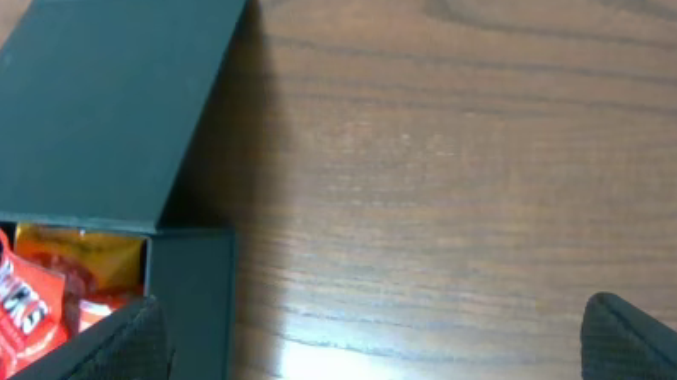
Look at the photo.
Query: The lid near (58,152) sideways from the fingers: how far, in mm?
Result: 187 left
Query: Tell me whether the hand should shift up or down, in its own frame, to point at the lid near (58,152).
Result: down
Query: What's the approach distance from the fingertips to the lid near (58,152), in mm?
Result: 225
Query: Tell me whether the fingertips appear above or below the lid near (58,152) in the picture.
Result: below
